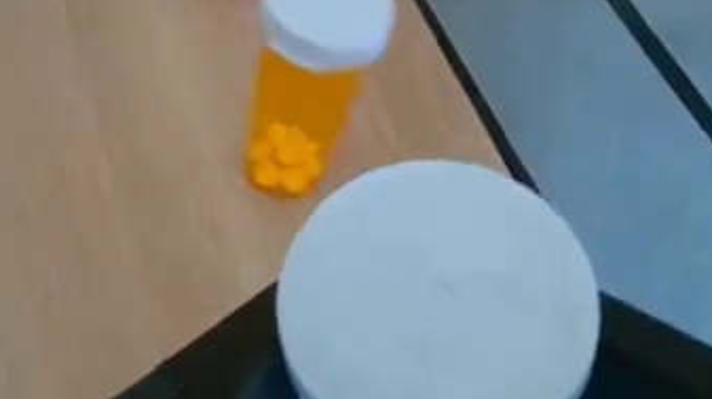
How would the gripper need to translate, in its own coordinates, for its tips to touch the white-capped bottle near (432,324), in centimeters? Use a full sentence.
In gripper coordinates, the offset from the fingertips to the white-capped bottle near (432,324) is 0.3 cm left, 1.5 cm up and 2.6 cm back.
